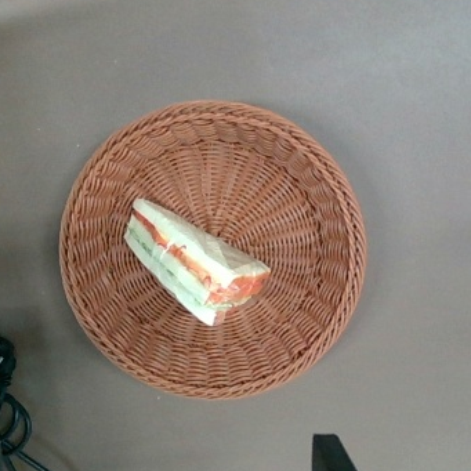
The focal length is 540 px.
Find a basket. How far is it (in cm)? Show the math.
Pixel: (235, 169)
Edges: (60, 250), (365, 250)
Size in the image = 365 − 60 = 305 px
True size ≈ 29.2 cm
Depth = focal length × true size ÷ size in the image = 540 × 29.2 ÷ 305 = 51.7 cm
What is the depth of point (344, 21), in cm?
51.6
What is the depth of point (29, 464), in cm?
62.1
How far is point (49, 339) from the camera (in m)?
0.591
